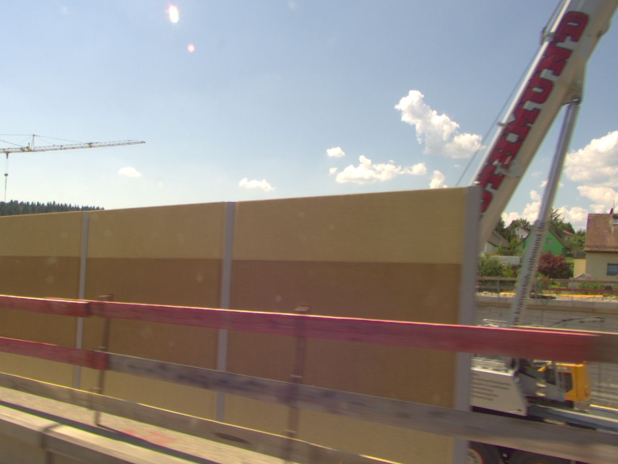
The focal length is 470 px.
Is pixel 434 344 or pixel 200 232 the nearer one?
pixel 434 344

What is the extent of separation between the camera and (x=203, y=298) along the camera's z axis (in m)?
10.4

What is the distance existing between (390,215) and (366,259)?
0.89 m

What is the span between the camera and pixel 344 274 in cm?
894

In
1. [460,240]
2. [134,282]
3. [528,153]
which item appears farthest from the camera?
[528,153]

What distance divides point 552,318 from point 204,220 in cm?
2275

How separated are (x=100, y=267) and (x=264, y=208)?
5402 mm

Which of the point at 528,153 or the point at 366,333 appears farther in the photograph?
the point at 528,153

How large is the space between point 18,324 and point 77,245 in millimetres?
3688

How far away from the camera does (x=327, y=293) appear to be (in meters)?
9.07

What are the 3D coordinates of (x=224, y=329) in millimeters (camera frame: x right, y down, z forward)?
(-1879, 2069, 10109)

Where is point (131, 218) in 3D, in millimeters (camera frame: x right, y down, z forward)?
(-4592, -355, 11707)

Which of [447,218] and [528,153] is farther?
[528,153]

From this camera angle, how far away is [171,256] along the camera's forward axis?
11.0 metres

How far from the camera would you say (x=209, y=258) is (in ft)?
34.3

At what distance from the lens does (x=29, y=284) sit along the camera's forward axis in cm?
1355

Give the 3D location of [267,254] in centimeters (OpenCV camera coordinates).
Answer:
(-89, 46, 977)

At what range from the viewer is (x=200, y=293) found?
1048cm

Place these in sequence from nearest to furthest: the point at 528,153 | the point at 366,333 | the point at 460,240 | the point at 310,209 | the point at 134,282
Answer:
the point at 460,240 < the point at 366,333 < the point at 310,209 < the point at 134,282 < the point at 528,153

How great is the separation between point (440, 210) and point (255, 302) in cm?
411

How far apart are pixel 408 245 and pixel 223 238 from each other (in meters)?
4.10

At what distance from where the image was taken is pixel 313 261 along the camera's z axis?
366 inches

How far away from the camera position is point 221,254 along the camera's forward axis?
33.8 feet
